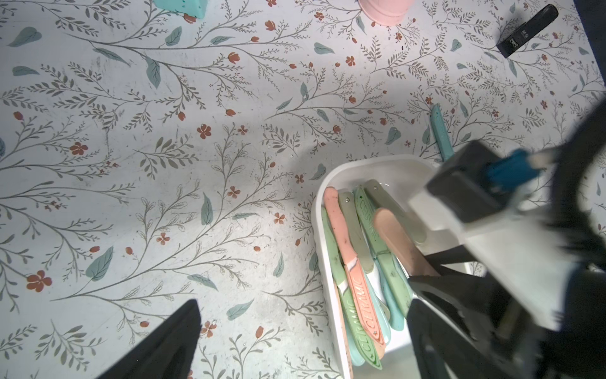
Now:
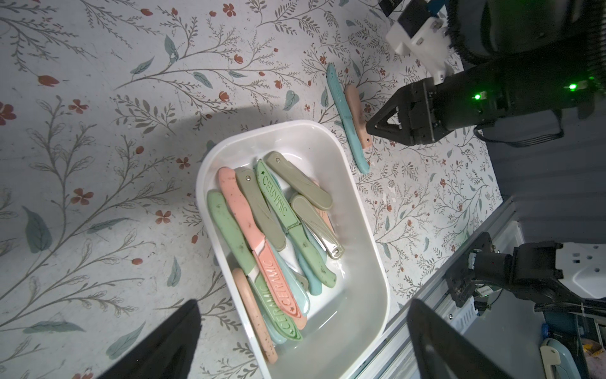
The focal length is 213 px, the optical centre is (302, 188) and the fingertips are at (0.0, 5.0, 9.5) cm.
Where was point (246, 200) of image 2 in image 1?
[344, 218]
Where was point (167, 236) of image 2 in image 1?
[279, 234]
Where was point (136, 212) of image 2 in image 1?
[263, 211]
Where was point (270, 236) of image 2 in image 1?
[360, 257]
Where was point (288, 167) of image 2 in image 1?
[384, 196]
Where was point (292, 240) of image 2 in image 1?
[379, 266]
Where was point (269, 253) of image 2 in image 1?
[359, 272]
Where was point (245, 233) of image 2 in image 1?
[340, 247]
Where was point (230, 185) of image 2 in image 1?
[333, 203]
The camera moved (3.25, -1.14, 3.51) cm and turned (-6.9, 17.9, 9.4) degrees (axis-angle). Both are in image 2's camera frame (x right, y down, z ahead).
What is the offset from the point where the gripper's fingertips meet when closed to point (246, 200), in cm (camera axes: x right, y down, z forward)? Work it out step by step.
In image 1: (344, 218)
Lens distortion: small
Corrected for the turn = (344, 218) rotated by (6.9, -17.9, -9.4) degrees = (279, 190)
Disparity in x = 279 - 246 = 33 px
Pixels from centre = 279 - 302 = -23 px
Depth = (focal length · move right - pixels from centre · move ahead) / disparity = (213 · 3.25 - (-23) · 3.51) / 33 = (692.25 - (-80.73)) / 33 = 772.98 / 33 = 23.4 cm
Right of the camera = (x - centre x) · depth / focal length = (246 - 302) · 23.4 / 213 = -6.2 cm
Down from the camera = (y - centre y) · depth / focal length = (200 - 188) · 23.4 / 213 = 1.3 cm
Offset = (right, down, depth) - fingertips = (-6.2, 1.3, 23.4) - (0.0, 5.0, 9.5) = (-6.2, -3.7, 13.9) cm
Between the fingers? no
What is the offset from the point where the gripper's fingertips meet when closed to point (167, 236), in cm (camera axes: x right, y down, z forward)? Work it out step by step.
In image 1: (279, 234)
Lens distortion: small
Corrected for the turn = (279, 234) rotated by (6.9, -17.9, -9.4) degrees = (215, 219)
Disparity in x = 215 - 167 = 48 px
Pixels from centre = 215 - 302 = -87 px
Depth = (focal length · move right - pixels from centre · move ahead) / disparity = (213 · 3.25 - (-87) · 3.51) / 48 = (692.25 - (-305.37)) / 48 = 997.62 / 48 = 20.8 cm
Right of the camera ≈ -13.2 cm
Down from the camera ≈ 4.3 cm
Offset = (right, down, depth) - fingertips = (-13.2, 4.3, 20.8) - (0.0, 5.0, 9.5) = (-13.2, -0.7, 11.3) cm
Between the fingers? no
